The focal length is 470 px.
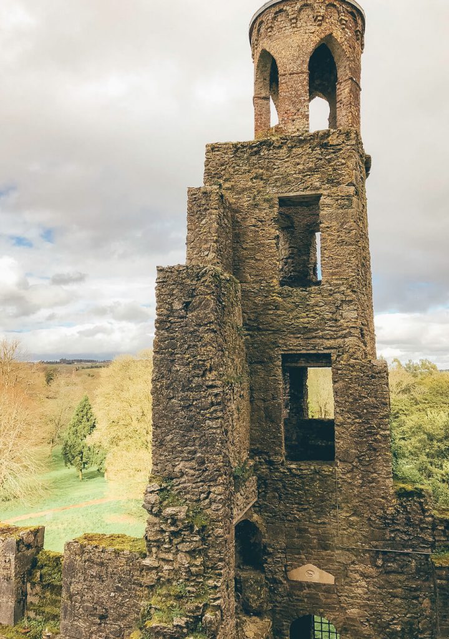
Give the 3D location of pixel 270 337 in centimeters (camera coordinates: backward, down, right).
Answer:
(-888, 35, 88)

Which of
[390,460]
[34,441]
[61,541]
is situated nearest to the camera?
[390,460]

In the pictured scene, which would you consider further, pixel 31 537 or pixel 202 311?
pixel 31 537

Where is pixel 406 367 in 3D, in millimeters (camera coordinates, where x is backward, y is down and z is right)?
(-37500, 3829, 14639)

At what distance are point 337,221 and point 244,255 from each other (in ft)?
6.24

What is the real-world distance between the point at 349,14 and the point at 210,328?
8171 mm

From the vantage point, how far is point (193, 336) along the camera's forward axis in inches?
269

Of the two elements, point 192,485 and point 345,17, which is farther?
point 345,17

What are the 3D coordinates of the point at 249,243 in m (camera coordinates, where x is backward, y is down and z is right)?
(-9.25, -1.51, 0.49)

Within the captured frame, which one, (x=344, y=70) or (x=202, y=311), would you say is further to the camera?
(x=344, y=70)

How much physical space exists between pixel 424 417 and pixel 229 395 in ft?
39.8

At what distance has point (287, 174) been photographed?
9.22 metres

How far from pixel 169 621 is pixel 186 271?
4.76 m

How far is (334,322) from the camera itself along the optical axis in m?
8.69

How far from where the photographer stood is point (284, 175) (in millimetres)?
9234

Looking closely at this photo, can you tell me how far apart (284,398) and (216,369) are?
487 centimetres

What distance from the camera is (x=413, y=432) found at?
54.1ft

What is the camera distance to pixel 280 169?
926 cm

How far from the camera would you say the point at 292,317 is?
884cm

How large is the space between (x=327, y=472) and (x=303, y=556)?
60.2 inches

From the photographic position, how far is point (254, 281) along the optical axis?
360 inches

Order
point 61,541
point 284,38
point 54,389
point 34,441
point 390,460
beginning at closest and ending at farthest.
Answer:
point 390,460
point 284,38
point 61,541
point 34,441
point 54,389

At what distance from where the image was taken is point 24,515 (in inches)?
914
